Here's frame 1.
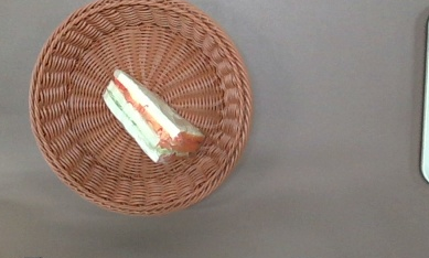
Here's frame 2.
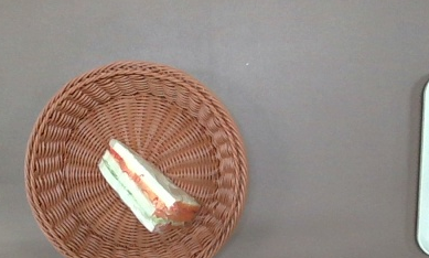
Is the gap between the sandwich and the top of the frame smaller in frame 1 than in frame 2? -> yes
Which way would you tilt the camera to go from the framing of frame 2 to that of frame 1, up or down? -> down
